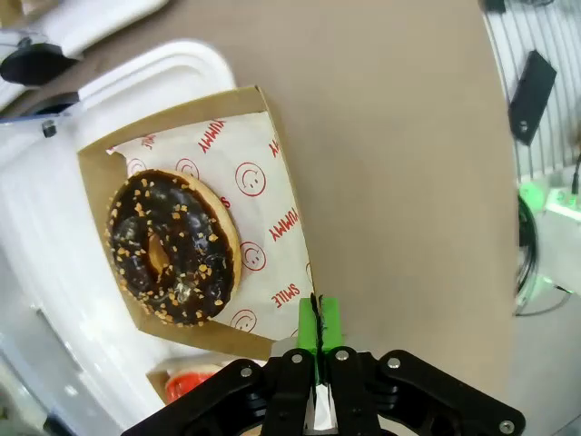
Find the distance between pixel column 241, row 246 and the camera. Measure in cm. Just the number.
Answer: 17.1
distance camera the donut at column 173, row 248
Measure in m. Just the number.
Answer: 0.159
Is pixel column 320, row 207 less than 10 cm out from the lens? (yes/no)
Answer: No
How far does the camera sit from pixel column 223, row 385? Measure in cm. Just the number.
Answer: 9.1
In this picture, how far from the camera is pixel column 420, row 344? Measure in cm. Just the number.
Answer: 34.8
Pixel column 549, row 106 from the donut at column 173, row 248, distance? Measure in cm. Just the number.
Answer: 57.4
